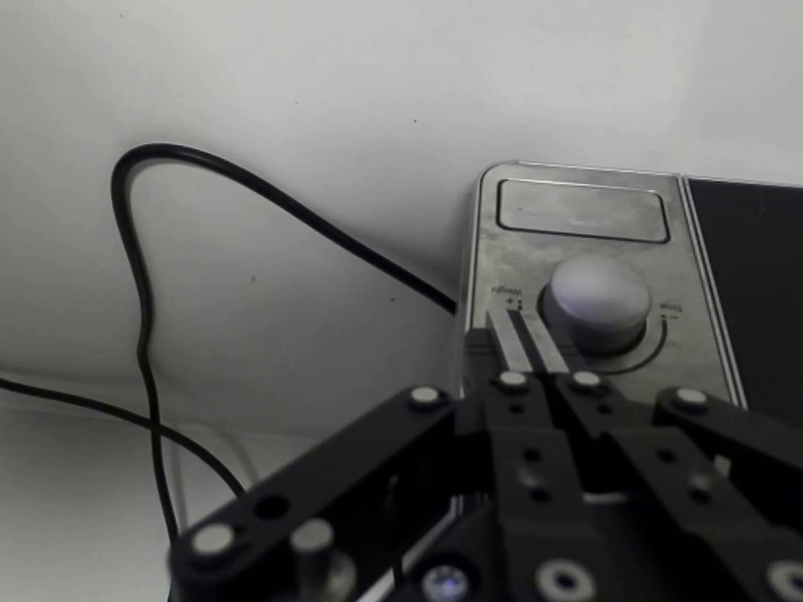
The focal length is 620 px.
Q: What's the real length of the rectangular button, longest dimension?
1. 0.36 meters
2. 0.06 meters
3. 0.20 meters
4. 0.11 meters
A: 2. 0.06 meters
